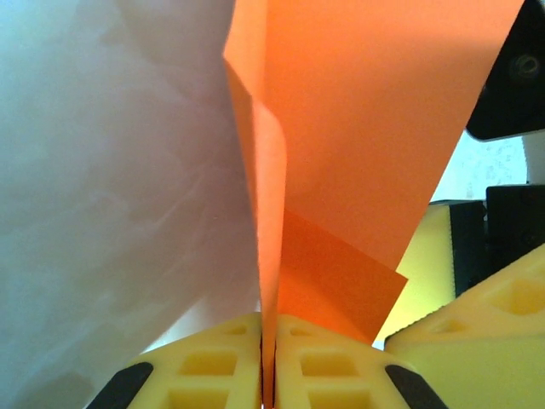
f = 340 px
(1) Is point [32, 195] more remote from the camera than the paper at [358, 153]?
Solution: No
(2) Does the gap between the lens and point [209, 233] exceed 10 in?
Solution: No
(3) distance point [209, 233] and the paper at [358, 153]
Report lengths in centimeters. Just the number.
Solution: 5.1
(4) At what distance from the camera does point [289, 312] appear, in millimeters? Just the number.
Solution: 102
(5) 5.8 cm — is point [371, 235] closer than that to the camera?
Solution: No
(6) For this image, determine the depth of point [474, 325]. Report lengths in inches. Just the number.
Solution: 2.4
